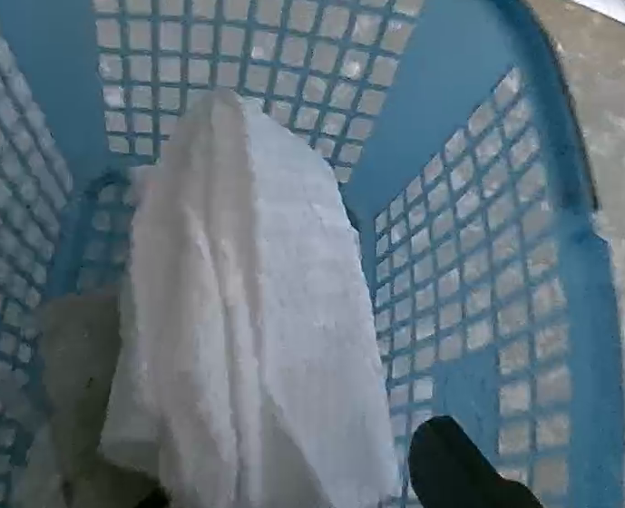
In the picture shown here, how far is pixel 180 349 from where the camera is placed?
0.121 metres

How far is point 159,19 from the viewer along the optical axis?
0.539ft

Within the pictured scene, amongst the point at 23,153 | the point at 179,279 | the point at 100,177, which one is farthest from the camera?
the point at 100,177

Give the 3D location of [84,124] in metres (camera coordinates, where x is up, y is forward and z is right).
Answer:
(0.050, 0.193, -0.084)

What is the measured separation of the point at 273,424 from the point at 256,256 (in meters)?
0.040

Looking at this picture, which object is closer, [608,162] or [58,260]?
[58,260]

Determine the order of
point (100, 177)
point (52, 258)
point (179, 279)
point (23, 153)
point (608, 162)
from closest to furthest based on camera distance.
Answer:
1. point (179, 279)
2. point (23, 153)
3. point (52, 258)
4. point (100, 177)
5. point (608, 162)

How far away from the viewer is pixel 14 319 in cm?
16.4

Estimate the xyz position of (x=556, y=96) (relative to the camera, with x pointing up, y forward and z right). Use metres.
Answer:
(0.039, 0.129, 0.064)

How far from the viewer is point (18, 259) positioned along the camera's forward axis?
16.7 centimetres

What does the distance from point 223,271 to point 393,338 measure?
91 mm

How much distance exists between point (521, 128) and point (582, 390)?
70 millimetres

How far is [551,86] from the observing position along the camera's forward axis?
0.131m

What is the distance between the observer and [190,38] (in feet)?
0.566

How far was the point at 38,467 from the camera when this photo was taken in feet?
0.487

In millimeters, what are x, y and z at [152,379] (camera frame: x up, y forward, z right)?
(-29, 121, -36)

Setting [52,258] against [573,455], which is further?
[52,258]

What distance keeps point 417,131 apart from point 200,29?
0.082 m

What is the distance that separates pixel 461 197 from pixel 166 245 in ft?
0.305

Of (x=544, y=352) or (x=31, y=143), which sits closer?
(x=544, y=352)

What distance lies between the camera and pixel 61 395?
15.2cm

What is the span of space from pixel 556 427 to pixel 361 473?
0.168ft

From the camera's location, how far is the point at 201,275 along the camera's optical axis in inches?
4.97
